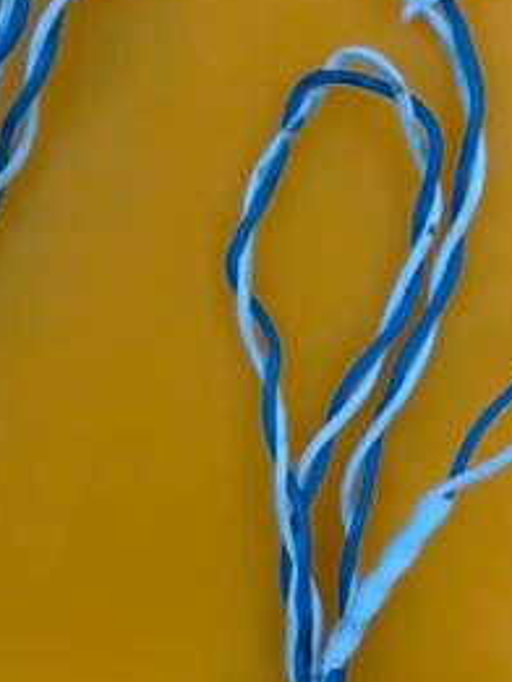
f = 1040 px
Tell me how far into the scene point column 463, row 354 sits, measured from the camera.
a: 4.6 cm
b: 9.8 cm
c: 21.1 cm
b: 9.8 cm
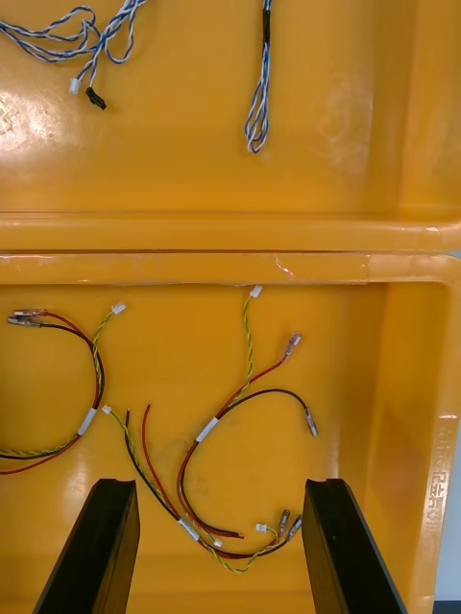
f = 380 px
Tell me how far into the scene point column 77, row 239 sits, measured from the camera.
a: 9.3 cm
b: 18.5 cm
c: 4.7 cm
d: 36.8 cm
b: 18.5 cm
